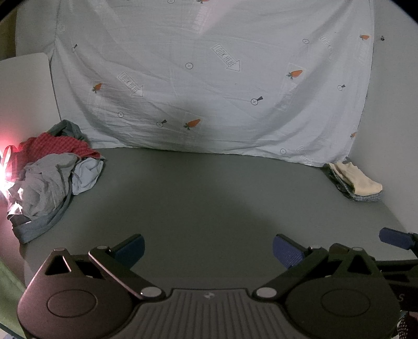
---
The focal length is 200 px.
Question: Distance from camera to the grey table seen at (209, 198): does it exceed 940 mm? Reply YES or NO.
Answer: NO

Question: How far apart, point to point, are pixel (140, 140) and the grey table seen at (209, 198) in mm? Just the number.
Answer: 437

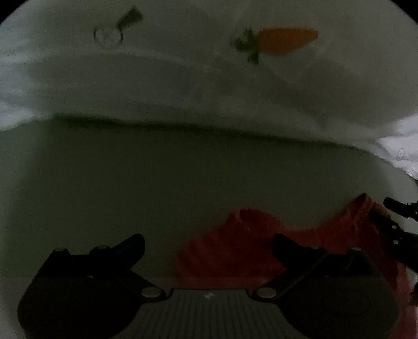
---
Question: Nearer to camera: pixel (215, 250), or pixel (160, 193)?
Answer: pixel (215, 250)

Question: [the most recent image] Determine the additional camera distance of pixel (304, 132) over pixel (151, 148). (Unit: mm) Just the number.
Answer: 50

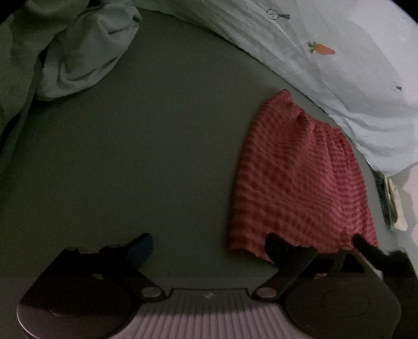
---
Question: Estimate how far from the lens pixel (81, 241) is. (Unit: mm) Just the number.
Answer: 121

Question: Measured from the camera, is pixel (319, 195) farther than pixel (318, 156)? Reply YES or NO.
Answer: NO

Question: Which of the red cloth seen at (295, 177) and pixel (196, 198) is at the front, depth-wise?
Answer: pixel (196, 198)

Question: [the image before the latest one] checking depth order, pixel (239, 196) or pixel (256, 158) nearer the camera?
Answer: pixel (239, 196)

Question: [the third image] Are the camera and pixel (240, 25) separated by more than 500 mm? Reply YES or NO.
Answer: NO

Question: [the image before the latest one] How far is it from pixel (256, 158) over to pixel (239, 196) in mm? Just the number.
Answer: 48

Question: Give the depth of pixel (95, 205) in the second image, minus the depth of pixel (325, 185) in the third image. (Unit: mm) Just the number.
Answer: -194

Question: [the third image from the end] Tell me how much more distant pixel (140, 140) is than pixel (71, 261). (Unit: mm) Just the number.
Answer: 742

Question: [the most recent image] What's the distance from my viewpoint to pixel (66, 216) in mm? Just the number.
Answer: 120

